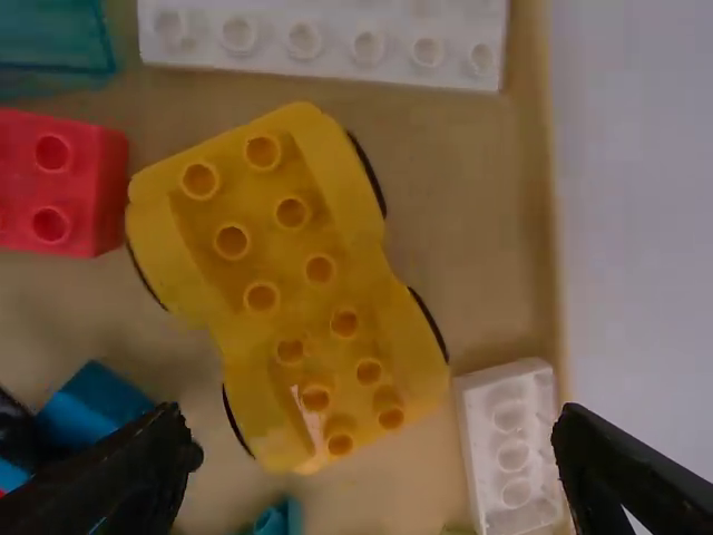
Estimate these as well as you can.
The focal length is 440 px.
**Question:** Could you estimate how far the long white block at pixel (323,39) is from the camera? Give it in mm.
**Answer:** 115 mm

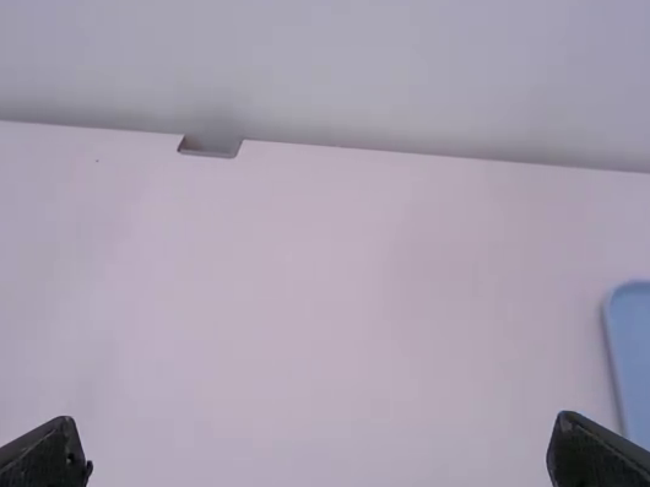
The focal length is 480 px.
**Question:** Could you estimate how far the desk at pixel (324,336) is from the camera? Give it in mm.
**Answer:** 355 mm

